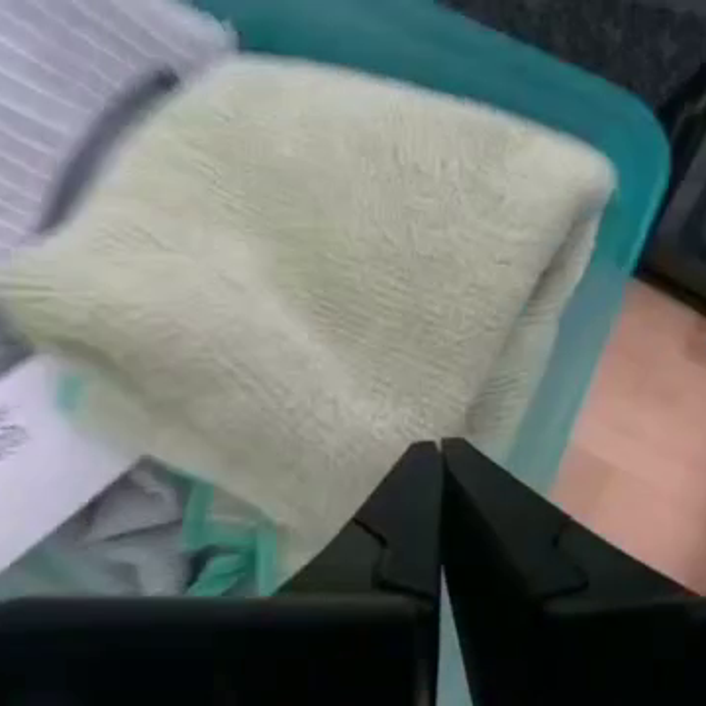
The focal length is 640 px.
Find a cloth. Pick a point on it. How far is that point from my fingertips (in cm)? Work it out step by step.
Where the fingertips would meet: pixel (434, 465), depth ≈ 10.9 cm
Cloth: pixel (299, 285), depth ≈ 13.3 cm
Ahead = object depth − fingertip depth = 13.3 − 10.9 = 2.4 cm
Right of the fingertips ≈ -2.6 cm
Down from the fingertips ≈ -3.3 cm
Straight-line distance = √(ahead² + right² + down²) = √(2.4² + (-2.6)² + (-3.3)²) = 4.8 cm
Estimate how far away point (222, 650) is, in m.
0.036
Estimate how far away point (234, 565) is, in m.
0.157
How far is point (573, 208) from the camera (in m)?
0.139
